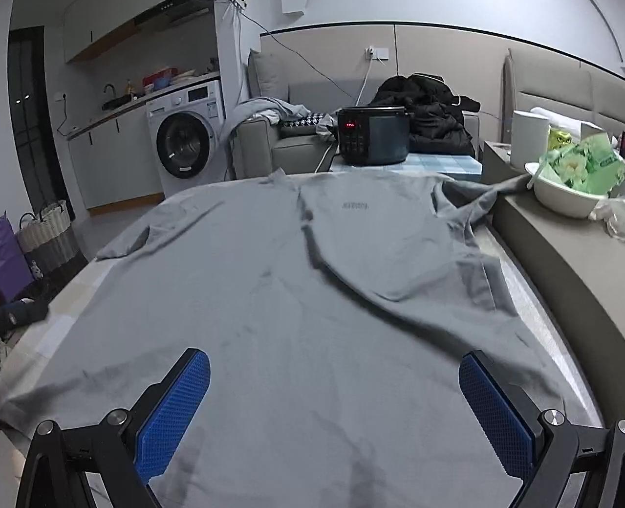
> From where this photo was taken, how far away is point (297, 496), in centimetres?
13.4
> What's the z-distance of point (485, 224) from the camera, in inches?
16.2
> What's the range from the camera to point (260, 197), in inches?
22.8
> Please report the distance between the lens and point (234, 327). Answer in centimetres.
26.9
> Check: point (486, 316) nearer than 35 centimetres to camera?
yes
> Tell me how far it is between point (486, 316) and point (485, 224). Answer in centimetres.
22.4
